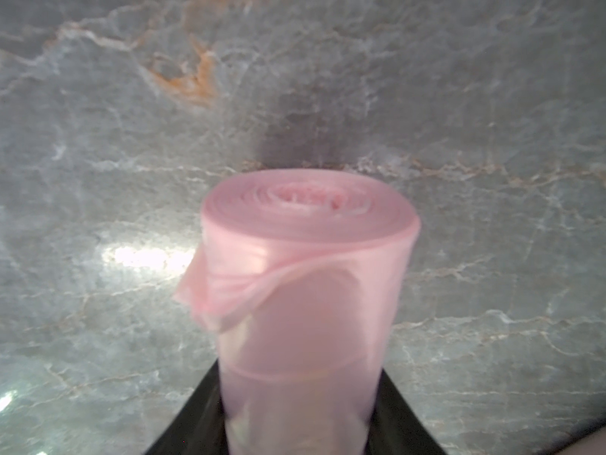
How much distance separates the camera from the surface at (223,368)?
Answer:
6.1 centimeters
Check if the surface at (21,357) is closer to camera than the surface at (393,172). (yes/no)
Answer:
no
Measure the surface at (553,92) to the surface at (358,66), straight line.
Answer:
5.5 centimeters
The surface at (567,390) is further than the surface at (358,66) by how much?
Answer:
5.4 centimeters
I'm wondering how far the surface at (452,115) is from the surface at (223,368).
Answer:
8.8 centimeters
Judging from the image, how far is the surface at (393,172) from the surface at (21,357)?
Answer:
17.0 centimeters
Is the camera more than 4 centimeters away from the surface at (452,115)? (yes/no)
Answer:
yes
